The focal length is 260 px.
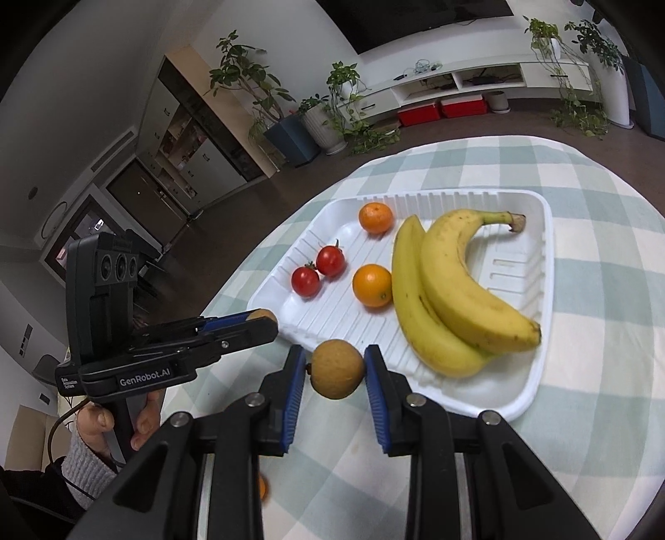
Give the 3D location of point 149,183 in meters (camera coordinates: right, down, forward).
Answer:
(-3.669, -2.112, 3.770)

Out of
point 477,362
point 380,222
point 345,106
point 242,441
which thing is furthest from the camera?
point 345,106

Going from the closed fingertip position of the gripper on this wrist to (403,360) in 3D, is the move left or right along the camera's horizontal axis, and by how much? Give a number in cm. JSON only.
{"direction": "right", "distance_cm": 5.2}

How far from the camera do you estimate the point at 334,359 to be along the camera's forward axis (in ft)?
0.344

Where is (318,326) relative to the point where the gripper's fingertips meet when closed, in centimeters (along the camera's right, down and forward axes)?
(-1.7, 0.1, 12.6)

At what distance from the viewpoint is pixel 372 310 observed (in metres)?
0.232

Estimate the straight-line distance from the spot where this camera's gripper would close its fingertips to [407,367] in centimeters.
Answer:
7.5

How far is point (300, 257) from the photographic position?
1.073ft

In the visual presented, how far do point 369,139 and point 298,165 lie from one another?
0.887 m

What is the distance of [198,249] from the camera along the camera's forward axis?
2.730 meters

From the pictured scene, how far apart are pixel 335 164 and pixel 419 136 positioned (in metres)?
0.749

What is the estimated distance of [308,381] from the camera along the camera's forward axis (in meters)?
0.216

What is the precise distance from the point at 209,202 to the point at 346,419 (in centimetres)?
465.0

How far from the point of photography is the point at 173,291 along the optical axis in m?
2.370

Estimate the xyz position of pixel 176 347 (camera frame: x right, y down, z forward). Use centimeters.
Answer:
(-8.9, 3.3, 12.2)

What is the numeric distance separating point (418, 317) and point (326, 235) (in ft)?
0.731

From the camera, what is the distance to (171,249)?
12.812 feet

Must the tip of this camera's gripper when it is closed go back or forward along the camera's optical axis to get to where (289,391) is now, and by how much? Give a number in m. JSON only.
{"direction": "back", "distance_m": 0.046}

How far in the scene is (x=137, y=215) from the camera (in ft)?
12.171

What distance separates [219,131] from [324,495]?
11.153 ft

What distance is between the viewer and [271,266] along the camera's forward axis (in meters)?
0.379

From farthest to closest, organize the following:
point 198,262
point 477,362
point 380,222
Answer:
point 198,262
point 380,222
point 477,362

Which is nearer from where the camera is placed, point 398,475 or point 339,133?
point 398,475

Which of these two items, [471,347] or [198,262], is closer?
[471,347]

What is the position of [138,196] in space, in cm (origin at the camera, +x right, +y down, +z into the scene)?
(-381.4, -182.2, 365.5)

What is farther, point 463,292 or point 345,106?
point 345,106

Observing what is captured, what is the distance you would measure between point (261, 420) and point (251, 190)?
3.388 meters
